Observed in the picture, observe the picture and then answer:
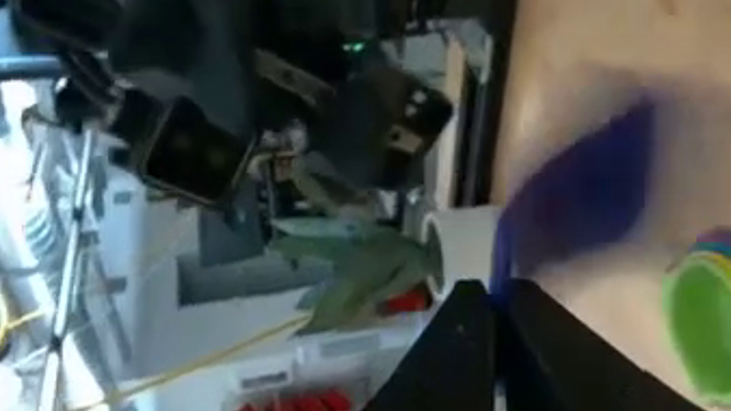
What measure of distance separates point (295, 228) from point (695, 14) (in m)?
0.459

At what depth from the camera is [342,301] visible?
705 millimetres

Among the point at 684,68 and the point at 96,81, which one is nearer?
the point at 96,81

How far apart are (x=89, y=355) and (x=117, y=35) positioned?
5.024 metres

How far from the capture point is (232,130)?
26.5 cm

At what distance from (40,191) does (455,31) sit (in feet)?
15.746

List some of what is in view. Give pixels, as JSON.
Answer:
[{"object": "blue cup", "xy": [595, 187]}]

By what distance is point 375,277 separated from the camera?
0.714 metres

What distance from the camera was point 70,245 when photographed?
4958 millimetres

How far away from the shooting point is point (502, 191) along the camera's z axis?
74.0 cm

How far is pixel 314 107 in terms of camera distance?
322 mm

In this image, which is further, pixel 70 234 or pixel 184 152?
pixel 70 234

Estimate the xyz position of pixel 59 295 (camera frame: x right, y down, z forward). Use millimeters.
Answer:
(-1987, 585, 4842)

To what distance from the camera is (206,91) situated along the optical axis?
271 millimetres

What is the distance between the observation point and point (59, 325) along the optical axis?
4755 mm

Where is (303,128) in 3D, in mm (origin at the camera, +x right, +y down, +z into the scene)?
(-27, -36, 328)

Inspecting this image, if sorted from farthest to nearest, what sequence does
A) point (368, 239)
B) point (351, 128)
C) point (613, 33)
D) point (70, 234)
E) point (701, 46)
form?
point (70, 234) → point (368, 239) → point (613, 33) → point (701, 46) → point (351, 128)

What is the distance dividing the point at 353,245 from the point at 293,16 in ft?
1.343
